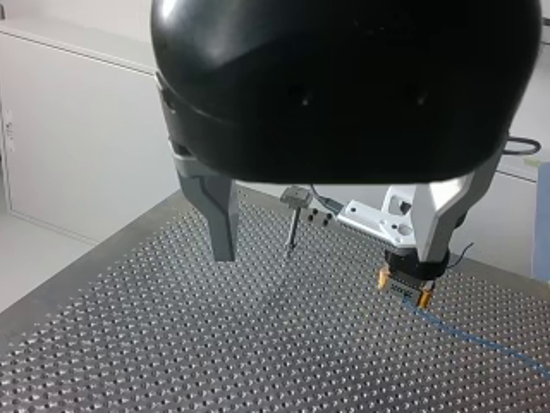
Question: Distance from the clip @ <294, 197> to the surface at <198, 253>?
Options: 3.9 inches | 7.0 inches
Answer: 7.0 inches

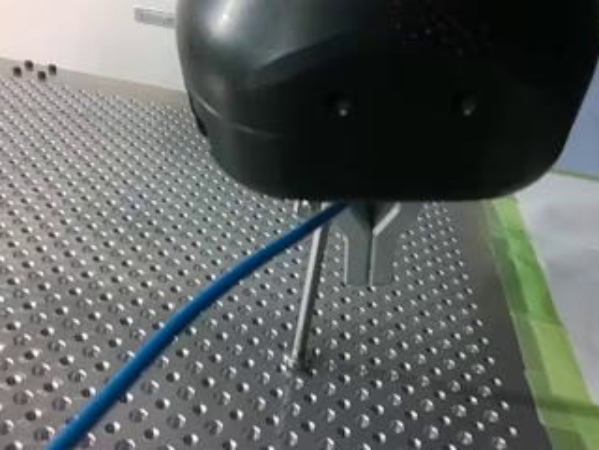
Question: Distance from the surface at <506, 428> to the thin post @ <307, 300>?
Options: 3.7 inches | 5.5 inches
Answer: 5.5 inches

